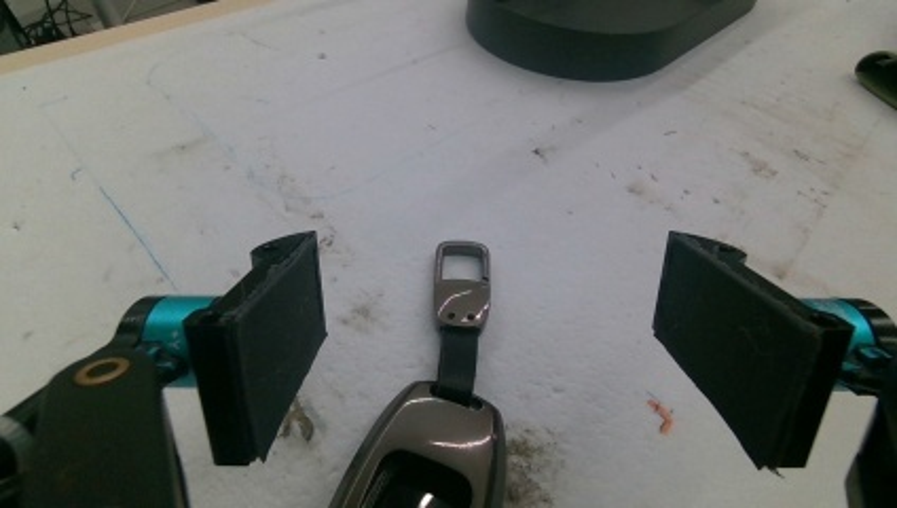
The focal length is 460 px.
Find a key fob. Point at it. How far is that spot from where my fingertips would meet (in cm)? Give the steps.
Where the fingertips would meet: at (487, 284), depth: about 11.4 cm
Key fob: at (428, 462), depth: about 11.9 cm
Forward = object depth - fingertip depth = 11.9 - 11.4 = 0.5 cm
Right of the fingertips: about -1.5 cm
Down from the fingertips: about 4.6 cm
Total distance = sqrt(forward^2 + right^2 + down^2) = sqrt(0.5^2 + (-1.5)^2 + 4.6^2) = 4.9 cm
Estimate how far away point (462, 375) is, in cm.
14.3
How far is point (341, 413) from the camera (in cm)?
14.5
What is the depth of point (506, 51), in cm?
29.4
